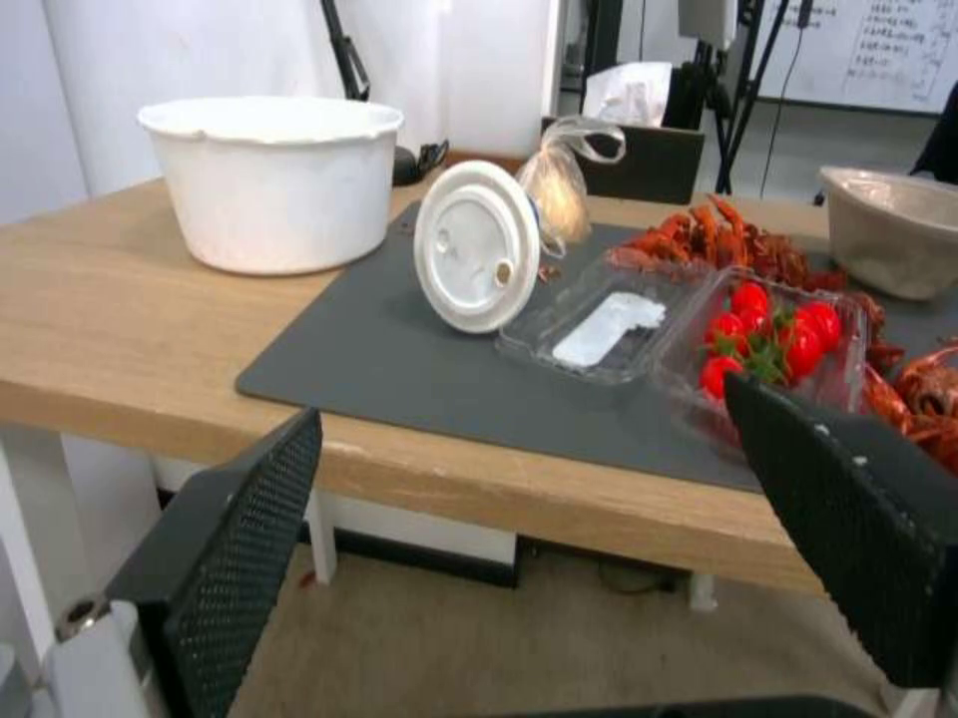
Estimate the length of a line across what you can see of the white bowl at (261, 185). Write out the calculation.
Physical size ≈ 18.5 cm
Endpoints: (168, 185), (390, 185)
Size in pixels = 390 - 168 = 222 px
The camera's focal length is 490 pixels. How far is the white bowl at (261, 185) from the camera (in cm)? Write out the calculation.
Distance from the camera = focal length × physical size / size in pixels = 490 × 18.5 / 222 = 40.8 cm
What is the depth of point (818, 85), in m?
2.299
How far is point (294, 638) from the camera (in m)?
1.067
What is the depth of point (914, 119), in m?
2.403
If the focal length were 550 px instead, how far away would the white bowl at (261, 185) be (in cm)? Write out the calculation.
Distance from the camera = focal length × physical size / size in pixels = 550 × 18.5 / 222 = 45.8 cm
